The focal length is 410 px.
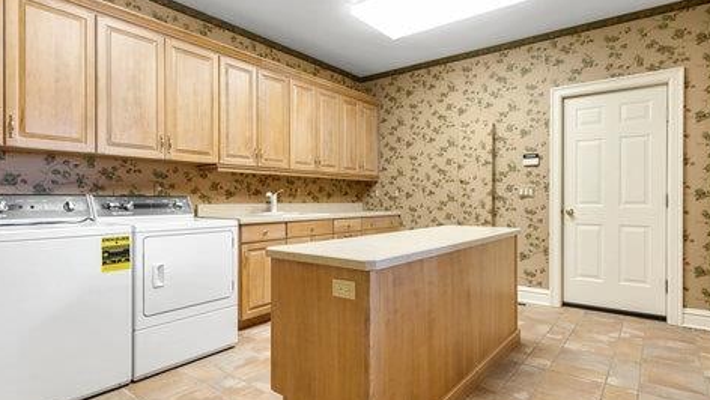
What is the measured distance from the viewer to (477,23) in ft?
11.9

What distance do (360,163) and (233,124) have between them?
1.78 m

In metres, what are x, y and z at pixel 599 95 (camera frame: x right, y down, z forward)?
(2.21, -0.94, 3.64)

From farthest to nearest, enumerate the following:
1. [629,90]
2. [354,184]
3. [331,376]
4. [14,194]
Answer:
1. [354,184]
2. [629,90]
3. [14,194]
4. [331,376]

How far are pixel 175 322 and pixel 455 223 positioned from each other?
301 centimetres

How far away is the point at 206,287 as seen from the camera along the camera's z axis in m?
2.73

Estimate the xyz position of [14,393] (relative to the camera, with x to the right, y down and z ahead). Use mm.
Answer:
(-1573, 896, 1905)

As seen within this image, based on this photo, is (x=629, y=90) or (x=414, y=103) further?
(x=414, y=103)

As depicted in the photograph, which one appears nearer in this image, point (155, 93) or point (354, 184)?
point (155, 93)

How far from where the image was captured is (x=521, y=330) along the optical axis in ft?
10.4

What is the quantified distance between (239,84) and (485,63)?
252 centimetres

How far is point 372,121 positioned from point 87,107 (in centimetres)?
313

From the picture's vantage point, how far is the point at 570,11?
11.2 ft

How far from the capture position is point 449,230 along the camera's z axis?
254 centimetres

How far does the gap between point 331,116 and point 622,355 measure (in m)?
3.33

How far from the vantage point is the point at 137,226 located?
2.40m

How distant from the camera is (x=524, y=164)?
4004 mm

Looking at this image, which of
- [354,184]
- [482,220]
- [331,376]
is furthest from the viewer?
[354,184]

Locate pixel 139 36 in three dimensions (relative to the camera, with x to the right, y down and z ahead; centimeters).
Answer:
(-146, -110, 282)

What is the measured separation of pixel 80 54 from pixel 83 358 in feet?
5.80

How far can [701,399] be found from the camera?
2.03m

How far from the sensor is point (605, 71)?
3.59m

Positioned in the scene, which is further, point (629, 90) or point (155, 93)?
point (629, 90)
